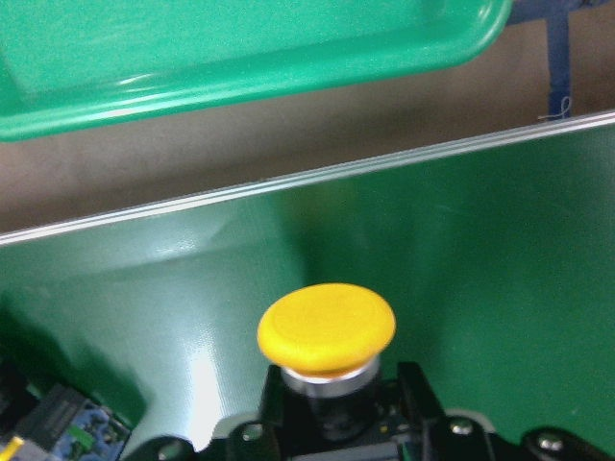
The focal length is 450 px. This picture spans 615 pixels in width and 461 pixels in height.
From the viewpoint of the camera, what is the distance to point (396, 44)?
0.192m

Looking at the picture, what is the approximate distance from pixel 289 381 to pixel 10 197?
192mm

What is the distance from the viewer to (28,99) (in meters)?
0.212

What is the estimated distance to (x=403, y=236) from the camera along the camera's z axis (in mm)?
166

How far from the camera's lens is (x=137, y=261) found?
17.2 cm

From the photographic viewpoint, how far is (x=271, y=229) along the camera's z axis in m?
0.167

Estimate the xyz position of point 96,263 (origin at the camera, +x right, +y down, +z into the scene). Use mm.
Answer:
(-82, 13, 172)

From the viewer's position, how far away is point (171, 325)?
179 mm

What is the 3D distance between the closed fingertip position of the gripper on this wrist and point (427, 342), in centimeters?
4.2

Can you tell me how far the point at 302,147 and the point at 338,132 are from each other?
20mm

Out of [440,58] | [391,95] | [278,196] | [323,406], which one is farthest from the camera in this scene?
[391,95]

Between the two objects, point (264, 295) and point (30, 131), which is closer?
point (264, 295)

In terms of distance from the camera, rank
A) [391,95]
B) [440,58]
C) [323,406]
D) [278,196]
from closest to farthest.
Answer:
[323,406], [278,196], [440,58], [391,95]

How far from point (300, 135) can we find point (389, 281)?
0.301 ft

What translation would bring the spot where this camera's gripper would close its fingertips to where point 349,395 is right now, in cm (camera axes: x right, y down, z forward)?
(0.0, -0.9, -2.9)

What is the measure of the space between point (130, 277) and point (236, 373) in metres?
0.058

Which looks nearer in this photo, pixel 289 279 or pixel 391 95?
pixel 289 279

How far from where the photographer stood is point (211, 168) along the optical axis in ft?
0.752

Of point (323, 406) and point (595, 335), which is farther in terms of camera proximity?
point (595, 335)

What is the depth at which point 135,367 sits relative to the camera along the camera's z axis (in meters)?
0.185

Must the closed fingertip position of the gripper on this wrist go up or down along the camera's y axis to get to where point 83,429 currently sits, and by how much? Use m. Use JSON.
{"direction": "down", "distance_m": 0.023}

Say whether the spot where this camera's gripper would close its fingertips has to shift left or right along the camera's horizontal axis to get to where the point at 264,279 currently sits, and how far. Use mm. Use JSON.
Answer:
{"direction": "left", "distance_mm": 29}

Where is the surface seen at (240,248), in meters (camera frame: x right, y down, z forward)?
(-0.026, 0.007, 0.169)

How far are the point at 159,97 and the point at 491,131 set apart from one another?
0.518ft

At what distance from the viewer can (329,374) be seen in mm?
131

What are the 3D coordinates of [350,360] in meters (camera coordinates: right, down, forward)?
(0.012, 0.038, 0.129)

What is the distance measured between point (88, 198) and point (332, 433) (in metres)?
0.186
